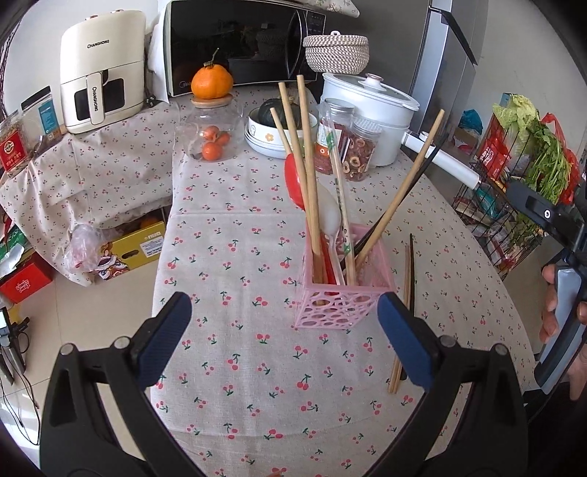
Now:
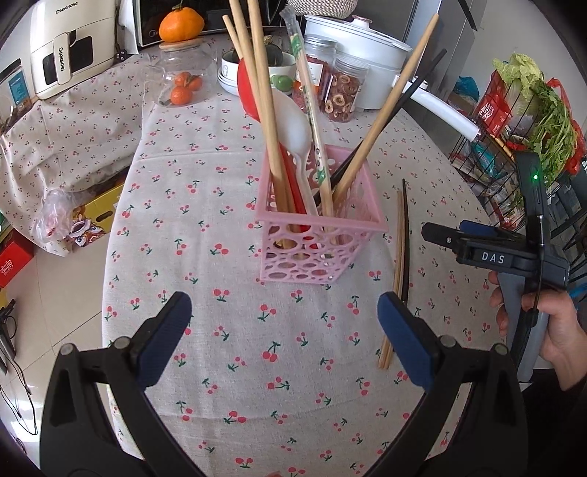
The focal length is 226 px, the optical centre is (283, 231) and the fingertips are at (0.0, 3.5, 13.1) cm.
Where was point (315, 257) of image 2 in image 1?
[341, 310]
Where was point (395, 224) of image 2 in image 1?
[403, 275]
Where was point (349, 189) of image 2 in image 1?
[367, 256]
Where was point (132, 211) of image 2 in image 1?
[178, 263]
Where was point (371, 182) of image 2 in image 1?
[384, 254]
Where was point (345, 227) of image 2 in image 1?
[365, 292]
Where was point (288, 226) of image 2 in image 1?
[325, 292]
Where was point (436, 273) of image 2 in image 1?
[437, 315]
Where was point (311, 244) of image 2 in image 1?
[339, 302]
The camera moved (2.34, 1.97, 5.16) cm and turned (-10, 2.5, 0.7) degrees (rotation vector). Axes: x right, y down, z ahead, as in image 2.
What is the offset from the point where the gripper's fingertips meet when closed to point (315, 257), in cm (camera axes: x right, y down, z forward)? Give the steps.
Match in image 1: (341, 310)
Lens distortion: too large to triangulate
Depth by eye ≈ 16.1 cm
Right of the camera = (x - centre x) × depth / focal length = (315 - 283) × 16.1 / 226 = 2.3 cm
Down from the camera = (y - centre y) × depth / focal length = (257 - 231) × 16.1 / 226 = 1.9 cm
Offset = (right, down, depth) - fingertips = (2.3, 1.9, 16.1) - (0.0, 3.5, 13.1) = (2.3, -1.6, 3.0) cm
Is that point where the fingertips would close? no
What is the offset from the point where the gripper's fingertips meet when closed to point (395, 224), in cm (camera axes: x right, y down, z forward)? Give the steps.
Match in image 1: (403, 275)
Lens distortion: too large to triangulate
Depth by eye ≈ 25.6 cm
Right of the camera ≈ 13.9 cm
Down from the camera ≈ -0.9 cm
Offset = (right, down, depth) - fingertips = (13.9, -0.9, 25.6) - (0.0, 3.5, 13.1) = (13.9, -4.4, 12.5) cm
Is that point where the fingertips would close? no
